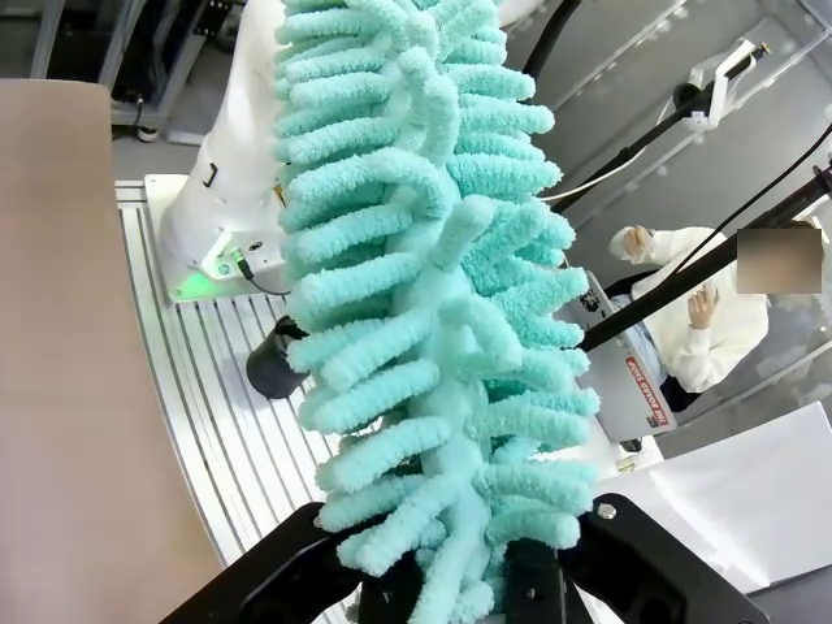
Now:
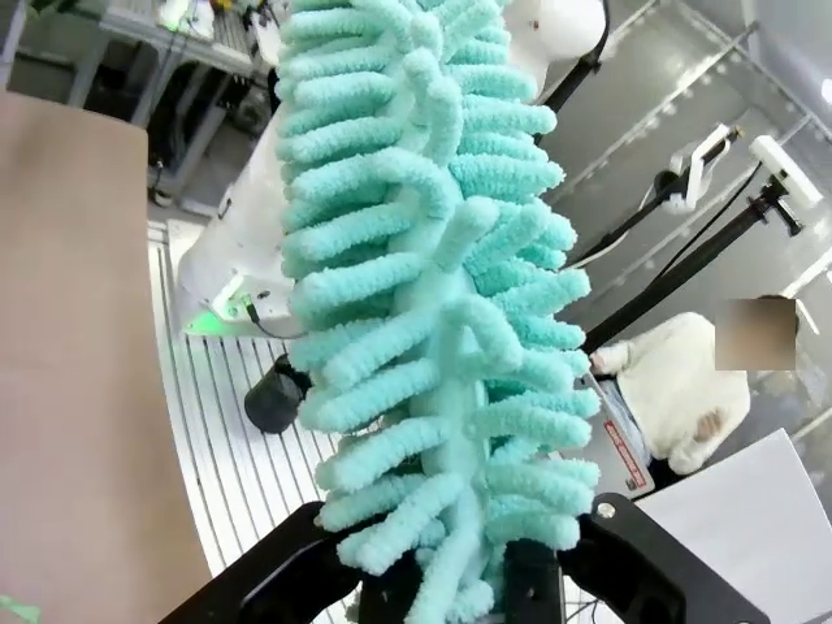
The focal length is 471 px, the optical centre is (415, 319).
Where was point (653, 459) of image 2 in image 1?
[668, 377]
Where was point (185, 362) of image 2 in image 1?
[177, 331]
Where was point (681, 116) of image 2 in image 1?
[693, 20]
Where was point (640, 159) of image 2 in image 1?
[650, 61]
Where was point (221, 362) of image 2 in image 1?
[216, 325]
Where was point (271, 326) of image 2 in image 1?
[267, 281]
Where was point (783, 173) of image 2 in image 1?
out of view
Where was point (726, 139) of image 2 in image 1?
[751, 56]
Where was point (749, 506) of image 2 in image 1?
[776, 470]
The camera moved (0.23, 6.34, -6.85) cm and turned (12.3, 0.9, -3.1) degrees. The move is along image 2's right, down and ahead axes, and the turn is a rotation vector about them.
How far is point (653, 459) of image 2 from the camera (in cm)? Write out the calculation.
Match in image 1: (668, 377)
Lens distortion: too large to triangulate
Depth by eye ≈ 138.9 cm
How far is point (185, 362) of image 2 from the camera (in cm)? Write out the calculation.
Match in image 1: (177, 331)
Lens distortion: too large to triangulate
Depth by eye ≈ 63.5 cm
